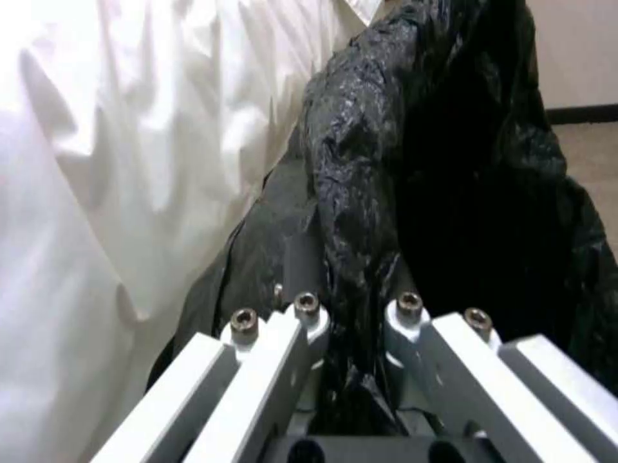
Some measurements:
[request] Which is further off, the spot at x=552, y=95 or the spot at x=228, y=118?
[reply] The spot at x=552, y=95
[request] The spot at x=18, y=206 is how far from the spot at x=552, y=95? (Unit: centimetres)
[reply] 143.0 centimetres
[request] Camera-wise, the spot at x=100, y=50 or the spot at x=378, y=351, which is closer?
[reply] The spot at x=378, y=351
